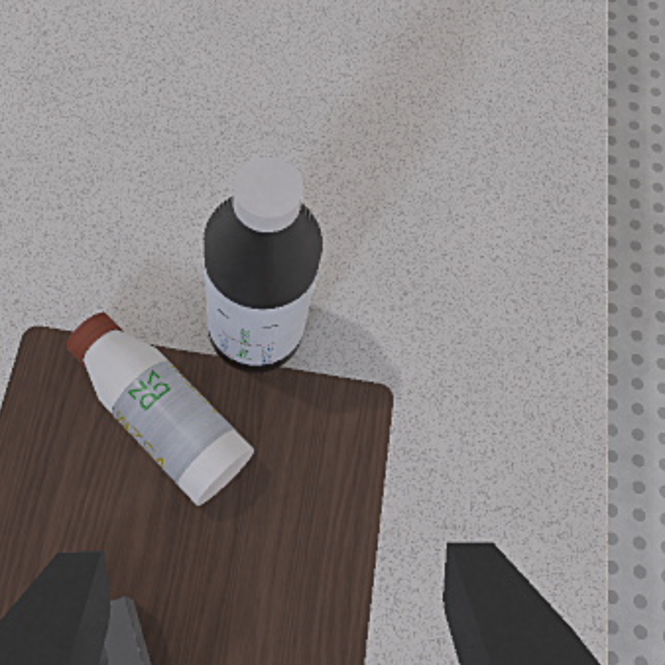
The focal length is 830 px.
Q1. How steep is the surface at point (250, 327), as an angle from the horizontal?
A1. 90°.

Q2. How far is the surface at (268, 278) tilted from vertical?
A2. 26°.

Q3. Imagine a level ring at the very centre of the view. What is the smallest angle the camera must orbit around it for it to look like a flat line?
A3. 68°.

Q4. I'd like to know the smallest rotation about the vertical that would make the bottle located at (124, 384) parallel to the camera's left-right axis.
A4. 44°.

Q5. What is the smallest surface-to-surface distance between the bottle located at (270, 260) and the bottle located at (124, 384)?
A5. 2.8 centimeters.

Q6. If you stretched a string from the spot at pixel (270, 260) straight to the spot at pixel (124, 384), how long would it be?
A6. 12.3 centimeters.

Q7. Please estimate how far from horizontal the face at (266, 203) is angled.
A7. 0°.

